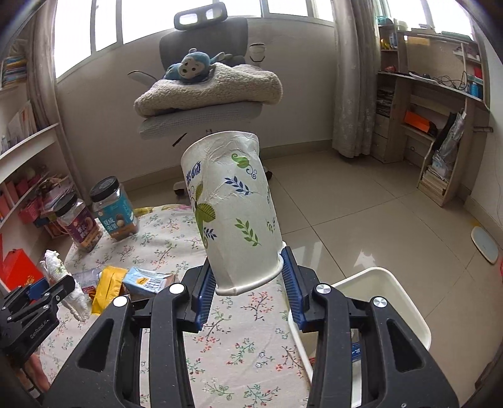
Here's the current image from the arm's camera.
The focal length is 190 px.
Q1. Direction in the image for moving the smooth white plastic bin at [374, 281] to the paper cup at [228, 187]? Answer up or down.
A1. up

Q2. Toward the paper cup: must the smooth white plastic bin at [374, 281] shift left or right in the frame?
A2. left

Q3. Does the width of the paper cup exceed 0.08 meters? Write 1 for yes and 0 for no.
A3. 0

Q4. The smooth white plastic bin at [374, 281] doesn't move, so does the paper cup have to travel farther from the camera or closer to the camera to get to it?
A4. farther

